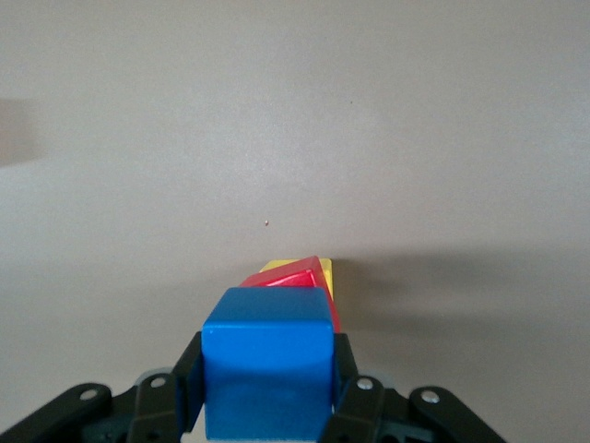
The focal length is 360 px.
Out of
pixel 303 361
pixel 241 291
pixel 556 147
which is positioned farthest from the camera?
pixel 556 147

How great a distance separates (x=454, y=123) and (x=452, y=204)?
0.06m

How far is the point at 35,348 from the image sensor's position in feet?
1.03

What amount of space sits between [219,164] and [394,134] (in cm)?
13.9

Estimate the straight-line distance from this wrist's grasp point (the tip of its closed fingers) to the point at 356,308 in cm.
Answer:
13.2

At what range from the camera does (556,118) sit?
0.26 metres

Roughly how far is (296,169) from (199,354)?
0.18 m

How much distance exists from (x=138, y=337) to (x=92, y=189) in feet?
0.43

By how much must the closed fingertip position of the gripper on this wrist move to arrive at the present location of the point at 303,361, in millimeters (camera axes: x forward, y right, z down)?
(-33, 13, -9)

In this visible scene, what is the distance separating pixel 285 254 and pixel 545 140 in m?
0.21

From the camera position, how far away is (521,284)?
0.879ft

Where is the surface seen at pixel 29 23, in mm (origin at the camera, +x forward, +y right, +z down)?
(299, -225, -168)

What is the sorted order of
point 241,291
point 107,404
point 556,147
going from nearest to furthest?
point 107,404
point 241,291
point 556,147

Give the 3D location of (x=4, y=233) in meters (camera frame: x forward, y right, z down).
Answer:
(0.312, -0.259, 0.010)

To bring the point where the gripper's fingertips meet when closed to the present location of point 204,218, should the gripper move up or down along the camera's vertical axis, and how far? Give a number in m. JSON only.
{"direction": "up", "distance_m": 0.064}

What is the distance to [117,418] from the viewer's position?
0.346 ft

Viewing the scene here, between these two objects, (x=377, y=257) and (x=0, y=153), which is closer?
(x=377, y=257)

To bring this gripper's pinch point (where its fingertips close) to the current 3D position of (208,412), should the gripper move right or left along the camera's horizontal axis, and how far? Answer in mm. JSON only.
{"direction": "left", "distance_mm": 22}

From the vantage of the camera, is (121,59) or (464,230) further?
(121,59)

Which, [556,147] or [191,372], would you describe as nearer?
[191,372]

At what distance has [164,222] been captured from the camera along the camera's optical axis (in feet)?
0.97

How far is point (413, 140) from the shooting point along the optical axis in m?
0.27

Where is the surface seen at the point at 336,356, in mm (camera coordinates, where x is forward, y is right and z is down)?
(133, 14, 50)

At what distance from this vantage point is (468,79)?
0.26 metres

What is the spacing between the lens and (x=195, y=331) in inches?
11.71

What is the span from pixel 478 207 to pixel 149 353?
0.961 feet

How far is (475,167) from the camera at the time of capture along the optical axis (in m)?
0.27
